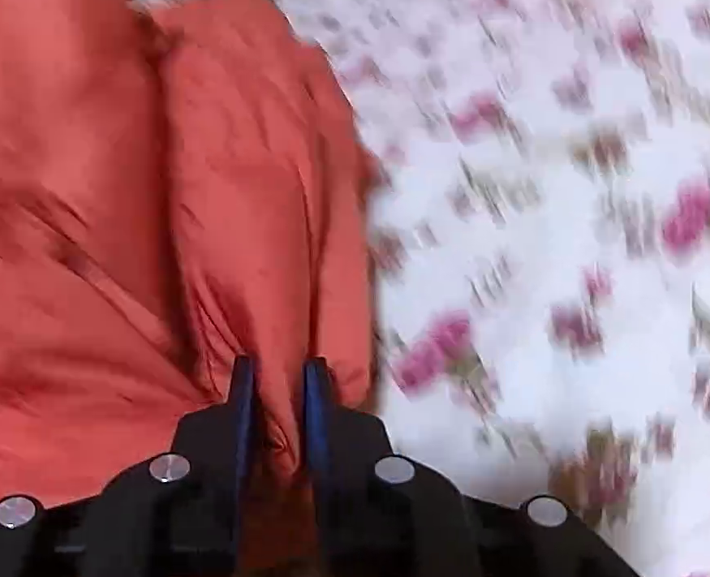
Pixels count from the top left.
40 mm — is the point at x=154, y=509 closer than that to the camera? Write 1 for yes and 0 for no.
0
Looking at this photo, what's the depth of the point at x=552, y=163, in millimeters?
187 mm.
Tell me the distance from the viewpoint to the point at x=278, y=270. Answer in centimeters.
13.9 cm.
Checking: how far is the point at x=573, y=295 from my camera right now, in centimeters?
15.4 cm.
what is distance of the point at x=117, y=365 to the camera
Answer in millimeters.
135 mm.
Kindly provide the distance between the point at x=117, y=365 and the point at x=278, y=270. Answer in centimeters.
5.7 cm.
